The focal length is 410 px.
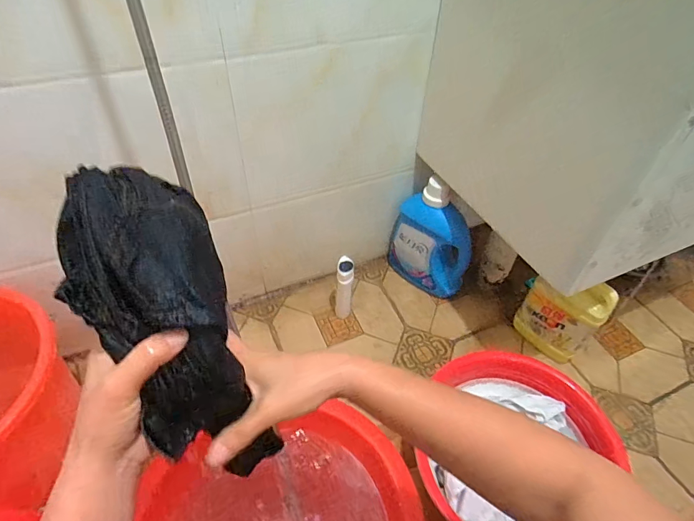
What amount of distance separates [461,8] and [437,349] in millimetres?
675

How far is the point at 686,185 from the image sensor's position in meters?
0.538

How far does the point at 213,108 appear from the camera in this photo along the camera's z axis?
26.01 inches

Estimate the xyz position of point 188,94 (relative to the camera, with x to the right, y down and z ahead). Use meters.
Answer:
(-0.242, -0.253, 0.627)

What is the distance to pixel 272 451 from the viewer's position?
0.400 metres

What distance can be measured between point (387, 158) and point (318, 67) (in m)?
0.253

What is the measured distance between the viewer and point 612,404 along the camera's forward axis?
860mm

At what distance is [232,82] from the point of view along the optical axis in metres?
0.648

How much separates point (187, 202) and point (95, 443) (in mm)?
191

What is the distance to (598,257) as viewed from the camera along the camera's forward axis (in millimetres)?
595

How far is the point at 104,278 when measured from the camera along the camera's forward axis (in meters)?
0.286

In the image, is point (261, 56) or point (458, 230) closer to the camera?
point (261, 56)

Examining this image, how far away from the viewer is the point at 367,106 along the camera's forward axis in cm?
78.9

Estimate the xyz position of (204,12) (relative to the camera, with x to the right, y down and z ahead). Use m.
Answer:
(-0.196, -0.341, 0.566)

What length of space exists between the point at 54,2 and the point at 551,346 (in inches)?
40.88

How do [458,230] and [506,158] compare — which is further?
[458,230]

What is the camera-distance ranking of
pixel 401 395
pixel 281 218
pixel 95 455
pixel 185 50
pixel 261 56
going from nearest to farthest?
pixel 95 455 → pixel 401 395 → pixel 185 50 → pixel 261 56 → pixel 281 218

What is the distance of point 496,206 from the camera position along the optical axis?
724 mm

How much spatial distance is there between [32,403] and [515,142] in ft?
2.608

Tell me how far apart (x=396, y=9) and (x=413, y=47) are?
7.6 centimetres

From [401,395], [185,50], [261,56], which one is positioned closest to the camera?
[401,395]

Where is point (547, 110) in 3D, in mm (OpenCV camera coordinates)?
(279, -209, 573)
